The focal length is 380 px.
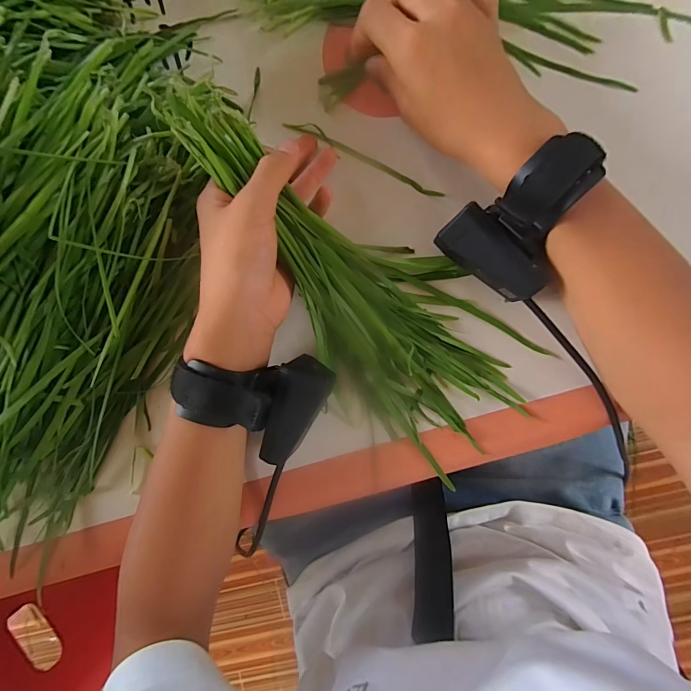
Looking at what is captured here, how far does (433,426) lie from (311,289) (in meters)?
0.129

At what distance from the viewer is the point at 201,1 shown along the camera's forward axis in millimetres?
294

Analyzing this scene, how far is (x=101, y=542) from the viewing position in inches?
11.22

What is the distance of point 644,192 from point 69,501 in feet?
1.542

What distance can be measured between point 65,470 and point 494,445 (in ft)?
1.030

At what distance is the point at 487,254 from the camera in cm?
24.6

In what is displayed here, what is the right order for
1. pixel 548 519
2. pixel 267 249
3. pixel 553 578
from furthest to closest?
1. pixel 548 519
2. pixel 553 578
3. pixel 267 249

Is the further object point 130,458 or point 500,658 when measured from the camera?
point 130,458

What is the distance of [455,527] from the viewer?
371 mm

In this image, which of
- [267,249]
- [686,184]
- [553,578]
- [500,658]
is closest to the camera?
[267,249]

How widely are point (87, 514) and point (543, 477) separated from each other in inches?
16.32

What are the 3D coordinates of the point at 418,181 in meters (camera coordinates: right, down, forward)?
(0.052, -0.119, 0.280)

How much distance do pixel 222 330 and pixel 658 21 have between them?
1.192 feet

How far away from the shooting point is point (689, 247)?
0.275 meters

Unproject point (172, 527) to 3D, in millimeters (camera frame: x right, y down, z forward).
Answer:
(-104, 108, 223)

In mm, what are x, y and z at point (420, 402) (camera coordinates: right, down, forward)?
(52, 40, 276)

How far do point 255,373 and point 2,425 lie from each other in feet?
0.610

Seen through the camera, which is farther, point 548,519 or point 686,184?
point 548,519

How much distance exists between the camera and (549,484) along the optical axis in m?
0.398

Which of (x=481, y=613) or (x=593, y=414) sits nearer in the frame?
(x=593, y=414)

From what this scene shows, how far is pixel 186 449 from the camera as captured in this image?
8.88 inches

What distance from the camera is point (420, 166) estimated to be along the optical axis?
27.9 centimetres

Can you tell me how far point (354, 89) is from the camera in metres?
0.285
